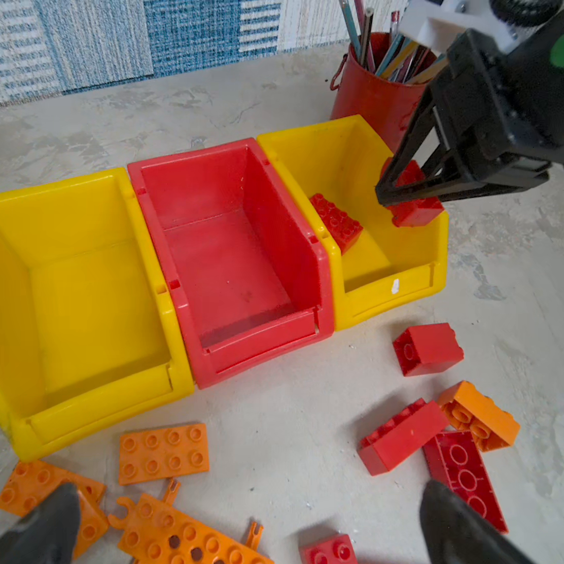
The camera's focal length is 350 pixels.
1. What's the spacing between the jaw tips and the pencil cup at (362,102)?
375 mm in a straight line.
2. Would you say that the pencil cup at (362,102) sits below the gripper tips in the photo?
No.
